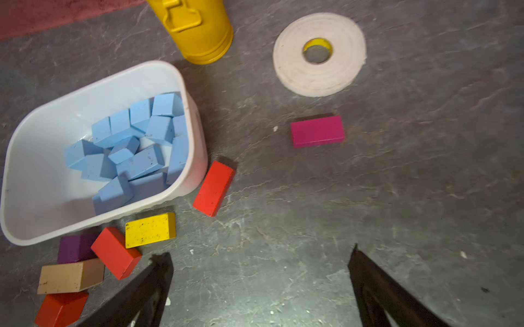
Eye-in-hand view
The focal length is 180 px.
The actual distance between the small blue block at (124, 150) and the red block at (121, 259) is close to 13 centimetres.
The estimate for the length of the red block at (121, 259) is 6 centimetres.
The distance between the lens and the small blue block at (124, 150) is 25 centimetres.
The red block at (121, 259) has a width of 3 centimetres.
